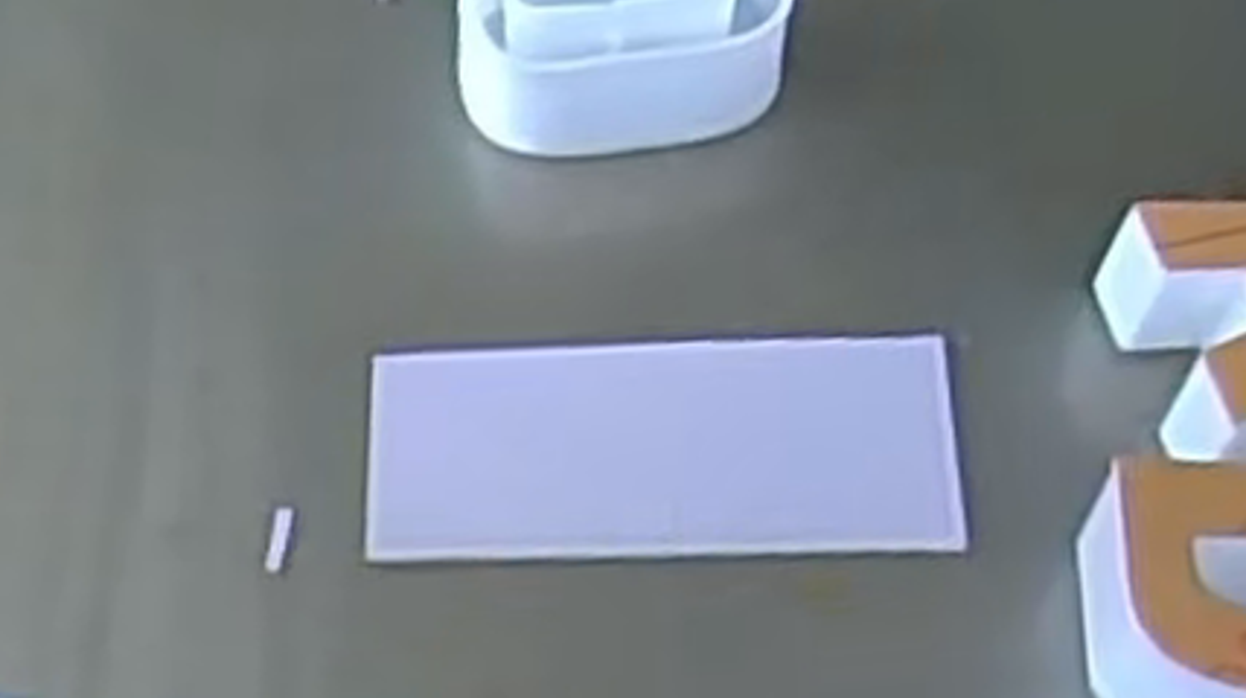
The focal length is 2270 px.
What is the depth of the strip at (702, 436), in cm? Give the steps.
Endpoints: (364, 462), (957, 447)
Actual span ≈ 14.1 cm
Span in the image = √((957 - 364)² + (462 - 447)²) = 593 px
Depth = focal length · actual span / span in the image = 2270 · 14.1 / 593 = 54.0 cm
